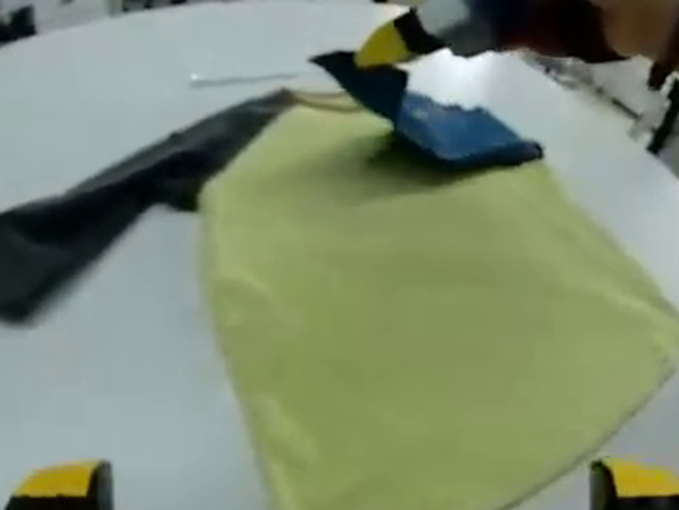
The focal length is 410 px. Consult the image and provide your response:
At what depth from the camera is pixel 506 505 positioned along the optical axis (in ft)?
0.52

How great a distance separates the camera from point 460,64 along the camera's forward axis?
66.5 centimetres

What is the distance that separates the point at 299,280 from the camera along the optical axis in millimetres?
243

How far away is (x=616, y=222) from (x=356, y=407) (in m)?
0.35

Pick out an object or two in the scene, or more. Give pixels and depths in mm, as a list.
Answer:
- blue sleeve [458, 133]: 416 mm
- dark sleeve [85, 218]: 248 mm

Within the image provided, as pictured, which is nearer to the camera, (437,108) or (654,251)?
(654,251)

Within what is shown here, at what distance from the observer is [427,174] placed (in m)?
0.35

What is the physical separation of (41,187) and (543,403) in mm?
414

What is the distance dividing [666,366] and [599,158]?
353mm

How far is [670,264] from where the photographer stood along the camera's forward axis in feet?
1.09

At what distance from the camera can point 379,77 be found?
0.27 meters

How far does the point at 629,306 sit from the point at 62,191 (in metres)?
0.48

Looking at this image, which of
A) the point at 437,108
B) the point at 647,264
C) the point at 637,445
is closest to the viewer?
the point at 637,445

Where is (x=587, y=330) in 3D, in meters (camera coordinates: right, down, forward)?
(0.174, 0.049, 0.245)

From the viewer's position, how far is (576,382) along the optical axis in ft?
0.70

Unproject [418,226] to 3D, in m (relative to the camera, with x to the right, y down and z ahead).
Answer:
(0.057, -0.021, 0.293)

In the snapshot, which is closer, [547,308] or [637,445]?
[637,445]

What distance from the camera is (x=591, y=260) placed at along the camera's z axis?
0.30m
